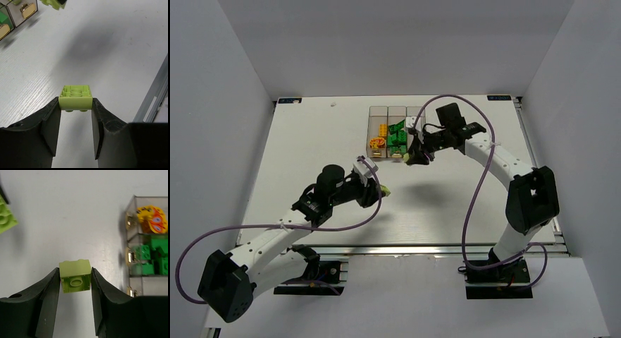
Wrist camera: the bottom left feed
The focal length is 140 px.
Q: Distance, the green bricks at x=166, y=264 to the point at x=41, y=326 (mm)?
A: 264 mm
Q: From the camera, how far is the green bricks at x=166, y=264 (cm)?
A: 27 cm
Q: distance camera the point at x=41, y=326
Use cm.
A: 7 cm
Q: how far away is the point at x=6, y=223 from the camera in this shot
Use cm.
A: 18 cm
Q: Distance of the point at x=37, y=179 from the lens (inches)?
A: 14 in
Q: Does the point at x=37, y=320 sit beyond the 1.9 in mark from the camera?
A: Yep
